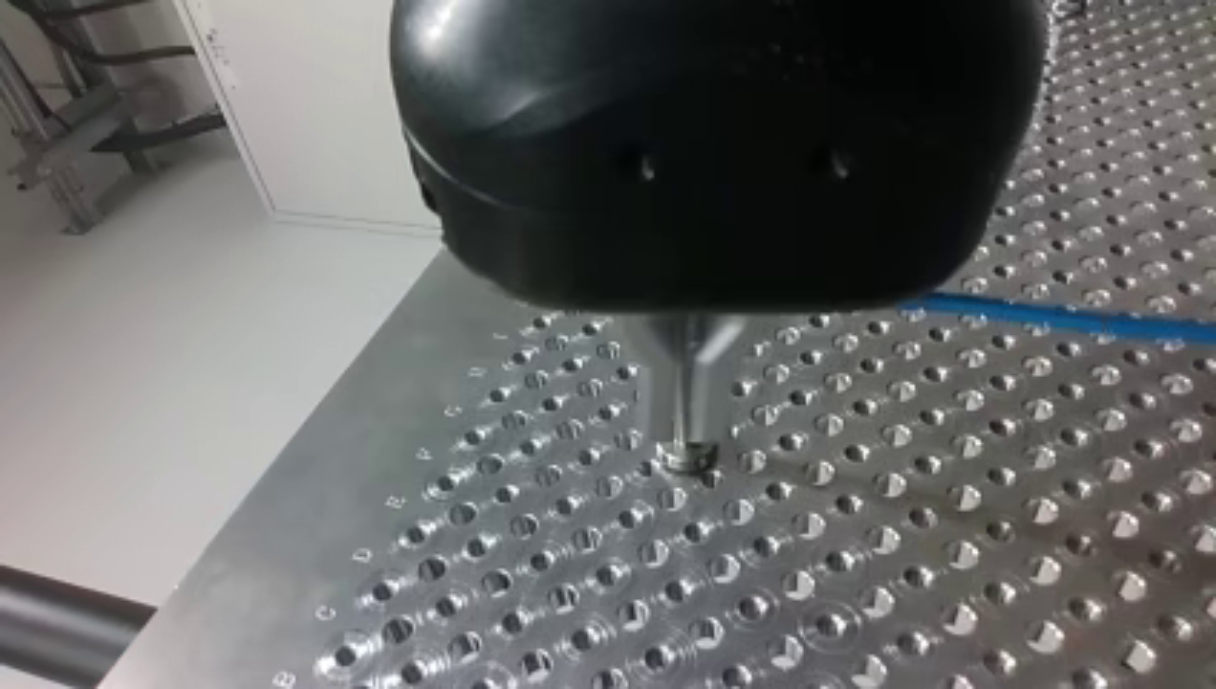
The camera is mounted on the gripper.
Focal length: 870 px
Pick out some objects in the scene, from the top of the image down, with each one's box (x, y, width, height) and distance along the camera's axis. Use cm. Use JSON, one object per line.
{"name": "white cabinet", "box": [175, 0, 264, 233], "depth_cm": 151.4}
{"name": "black tube", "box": [9, 0, 186, 66], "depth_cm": 170.5}
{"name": "grey metal stand", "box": [0, 37, 155, 196], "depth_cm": 170.1}
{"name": "black tube", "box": [92, 115, 135, 37], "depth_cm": 187.1}
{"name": "black tube", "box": [0, 566, 155, 123], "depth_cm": 28.1}

